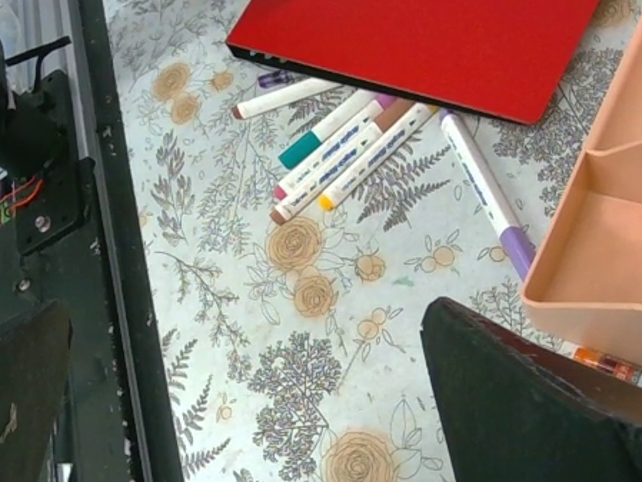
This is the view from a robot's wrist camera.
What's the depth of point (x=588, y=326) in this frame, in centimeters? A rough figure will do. 29 centimeters.
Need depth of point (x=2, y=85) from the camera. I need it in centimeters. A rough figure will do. 44 centimeters.
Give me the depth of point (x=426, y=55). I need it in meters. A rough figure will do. 0.40 meters.
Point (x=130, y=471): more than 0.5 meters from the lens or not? Nope.
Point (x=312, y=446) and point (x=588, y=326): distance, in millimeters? 159 millimeters.
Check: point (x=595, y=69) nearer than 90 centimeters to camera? Yep.
